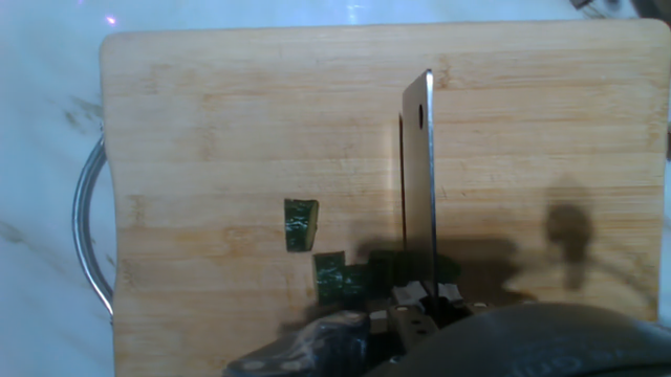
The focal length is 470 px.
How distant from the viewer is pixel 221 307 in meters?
0.291

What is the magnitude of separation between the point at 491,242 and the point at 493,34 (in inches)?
4.81

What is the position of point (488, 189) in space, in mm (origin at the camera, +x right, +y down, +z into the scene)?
(87, -2, 283)

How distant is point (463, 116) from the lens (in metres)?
0.280

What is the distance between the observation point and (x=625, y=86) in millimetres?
276

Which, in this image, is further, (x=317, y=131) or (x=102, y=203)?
(x=102, y=203)

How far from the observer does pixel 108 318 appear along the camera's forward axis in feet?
1.009

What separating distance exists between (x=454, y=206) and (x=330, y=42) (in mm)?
122

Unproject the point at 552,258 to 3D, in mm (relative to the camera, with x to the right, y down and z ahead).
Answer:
(126, 40, 286)

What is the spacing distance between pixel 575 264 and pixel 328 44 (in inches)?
7.74

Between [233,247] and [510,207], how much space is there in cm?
16.8

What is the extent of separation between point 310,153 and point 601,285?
0.192 metres

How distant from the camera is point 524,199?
0.929 ft

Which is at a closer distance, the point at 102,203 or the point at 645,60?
the point at 645,60

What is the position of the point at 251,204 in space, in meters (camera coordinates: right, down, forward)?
(-0.055, 0.008, 0.286)

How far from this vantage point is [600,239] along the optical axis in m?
0.285

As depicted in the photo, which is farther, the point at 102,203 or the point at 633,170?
the point at 102,203

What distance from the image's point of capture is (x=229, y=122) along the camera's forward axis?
0.282 metres

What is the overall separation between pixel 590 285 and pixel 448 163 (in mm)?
113

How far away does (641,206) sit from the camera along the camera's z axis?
0.283 metres

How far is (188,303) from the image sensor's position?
292 mm
